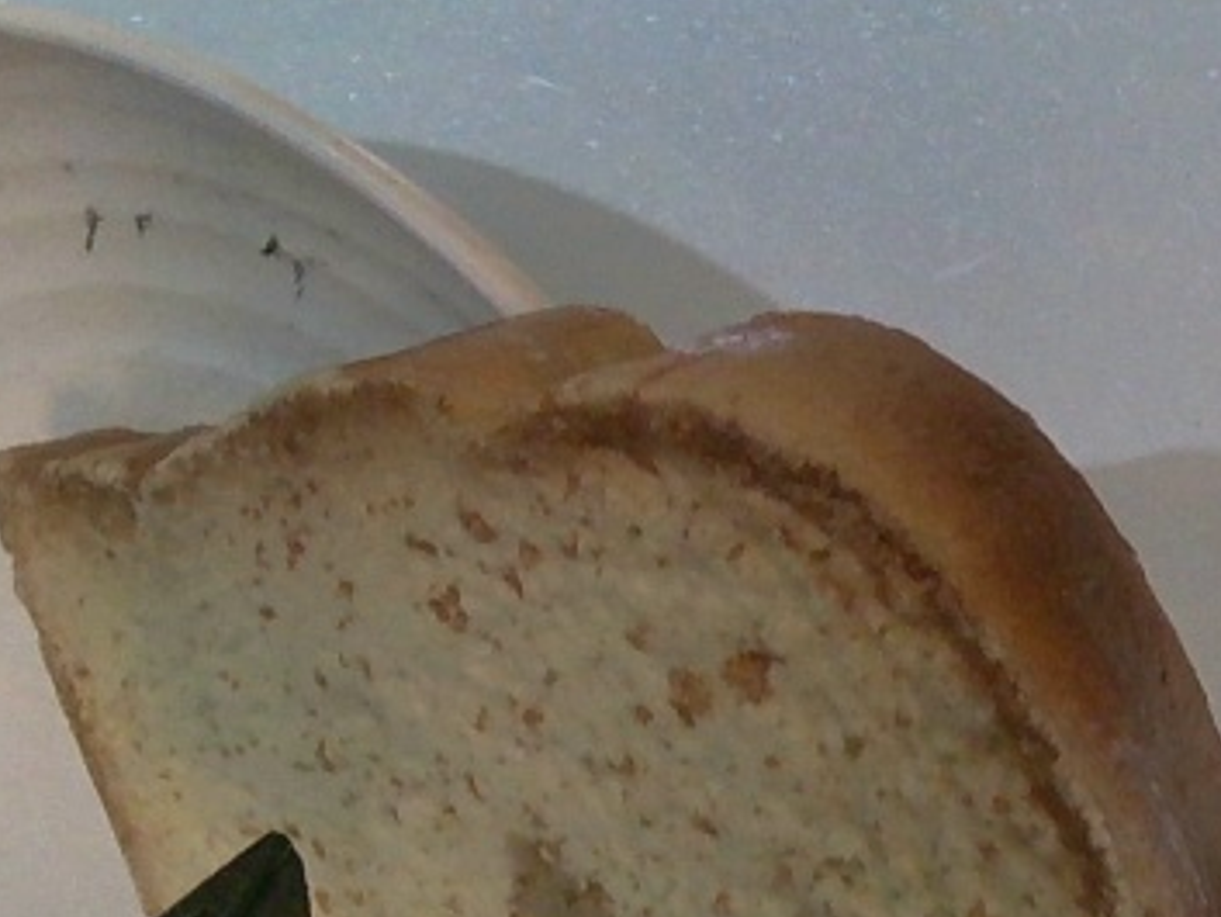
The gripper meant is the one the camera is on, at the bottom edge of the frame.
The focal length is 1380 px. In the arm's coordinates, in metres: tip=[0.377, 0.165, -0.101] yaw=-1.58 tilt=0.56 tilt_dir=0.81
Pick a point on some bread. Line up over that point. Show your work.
Bread: at (686, 846)
Spot straight below the gripper: (865, 895)
Gap right in the picture ≈ -0.012 m
Gap up in the picture ≈ 0.003 m
Picture right, in the arm's axes = (cos(yaw), sin(yaw)) = (cos(-1.58), sin(-1.58)) = (-0.009, -1.000)
Picture up, in the arm's axes = (-sin(yaw), cos(yaw)) = (1.000, -0.009)
Move = gap right × picture right + gap up × picture up = -0.012 × (-0.009, -1.000) + 0.003 × (1.000, -0.009) = (0.003, 0.012) m
Target = tip + move = (0.377, 0.165) + (0.003, 0.012) = (0.380, 0.177) m
Distance to move = √(0.003² + 0.012²) = 0.012 m
Lined up already (within 0.02 m)? 0.012 < 0.02, so yes
